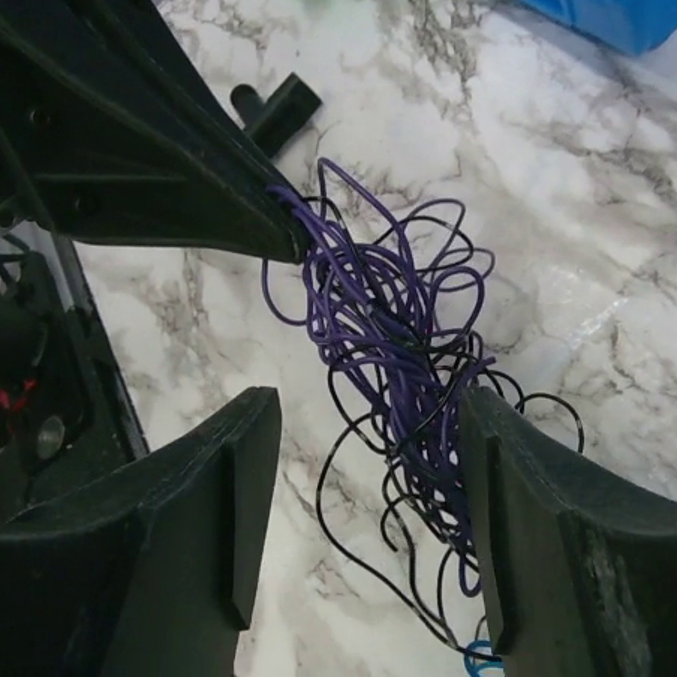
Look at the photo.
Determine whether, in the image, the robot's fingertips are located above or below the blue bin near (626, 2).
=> below
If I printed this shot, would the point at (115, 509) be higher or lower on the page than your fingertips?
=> lower
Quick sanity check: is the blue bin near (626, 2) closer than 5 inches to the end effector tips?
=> no
